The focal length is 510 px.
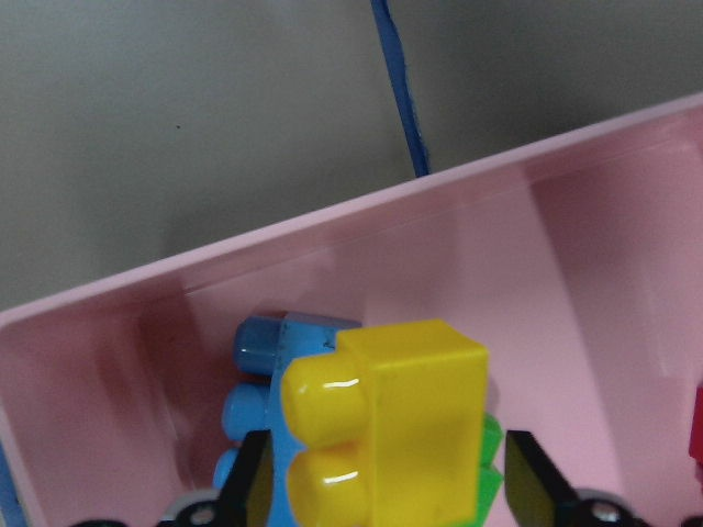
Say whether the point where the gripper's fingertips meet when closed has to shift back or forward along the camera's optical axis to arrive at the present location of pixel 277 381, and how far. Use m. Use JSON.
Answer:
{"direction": "forward", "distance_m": 0.068}

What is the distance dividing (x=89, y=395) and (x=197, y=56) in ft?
0.550

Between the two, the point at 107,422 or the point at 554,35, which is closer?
the point at 107,422

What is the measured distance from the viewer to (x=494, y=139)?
0.866 ft

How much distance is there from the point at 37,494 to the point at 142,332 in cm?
10.6

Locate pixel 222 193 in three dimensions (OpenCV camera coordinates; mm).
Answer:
(-67, -36, 258)

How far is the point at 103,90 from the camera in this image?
9.96 inches

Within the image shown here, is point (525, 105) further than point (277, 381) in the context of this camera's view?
Yes

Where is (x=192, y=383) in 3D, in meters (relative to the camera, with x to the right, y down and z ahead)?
(-0.082, 0.060, 0.258)

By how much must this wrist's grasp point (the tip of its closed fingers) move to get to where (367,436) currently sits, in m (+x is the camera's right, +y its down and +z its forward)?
(-0.008, -0.004, -0.001)

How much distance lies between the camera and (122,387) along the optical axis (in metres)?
0.220

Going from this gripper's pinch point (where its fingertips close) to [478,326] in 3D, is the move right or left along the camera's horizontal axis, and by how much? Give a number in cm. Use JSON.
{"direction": "right", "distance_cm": 5.2}

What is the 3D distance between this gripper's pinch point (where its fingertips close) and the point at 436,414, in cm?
1.7

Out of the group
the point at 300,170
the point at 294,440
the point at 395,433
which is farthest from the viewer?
the point at 300,170

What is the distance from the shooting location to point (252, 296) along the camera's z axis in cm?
25.7

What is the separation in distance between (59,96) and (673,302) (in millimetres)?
332

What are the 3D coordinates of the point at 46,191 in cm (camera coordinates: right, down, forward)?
(-15.3, -3.7, 25.3)

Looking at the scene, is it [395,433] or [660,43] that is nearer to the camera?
[395,433]

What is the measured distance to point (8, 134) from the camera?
251 mm

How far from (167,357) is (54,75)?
0.151 meters

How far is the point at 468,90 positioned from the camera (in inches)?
10.34

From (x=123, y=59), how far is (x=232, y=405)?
178mm

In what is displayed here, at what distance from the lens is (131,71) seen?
0.253 m

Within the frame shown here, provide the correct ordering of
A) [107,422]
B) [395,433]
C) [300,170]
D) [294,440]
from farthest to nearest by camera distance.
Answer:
1. [300,170]
2. [294,440]
3. [107,422]
4. [395,433]

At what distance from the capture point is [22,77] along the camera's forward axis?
251 mm

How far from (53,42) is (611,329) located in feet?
1.048

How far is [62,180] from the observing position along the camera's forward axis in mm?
253
